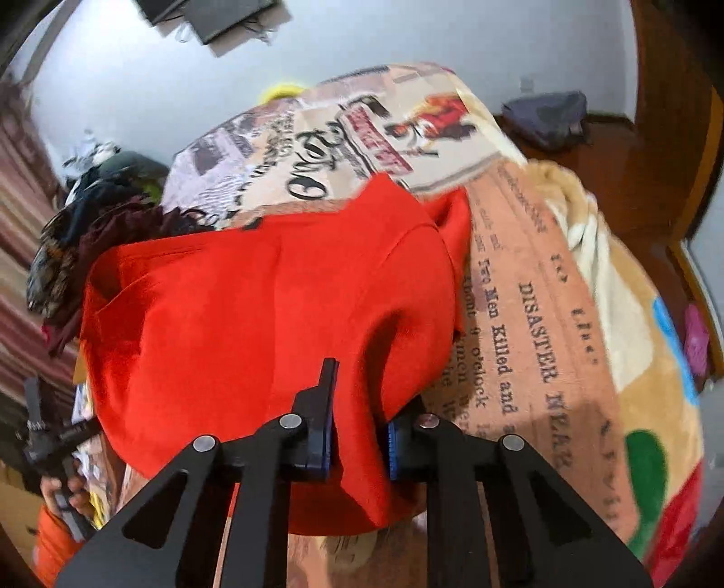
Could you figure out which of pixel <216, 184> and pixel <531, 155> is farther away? It would be pixel <531, 155>.
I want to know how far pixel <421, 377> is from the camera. It's 90 millimeters away.
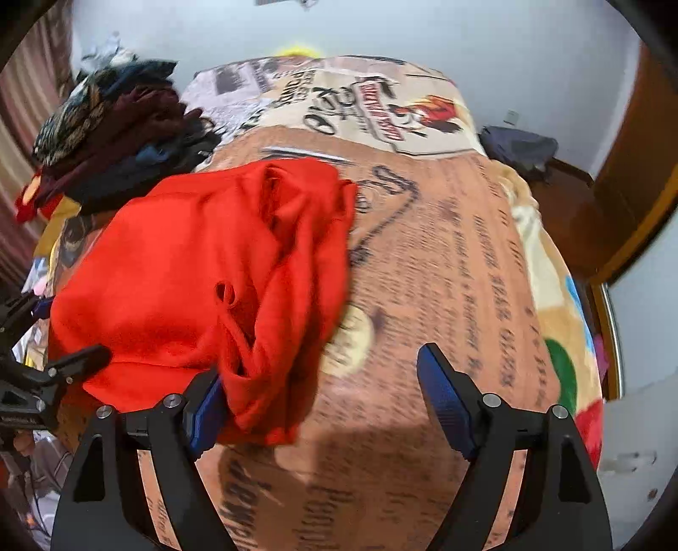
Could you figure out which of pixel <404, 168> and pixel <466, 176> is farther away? It would be pixel <404, 168>.
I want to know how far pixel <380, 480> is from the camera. It's 97 millimeters away.
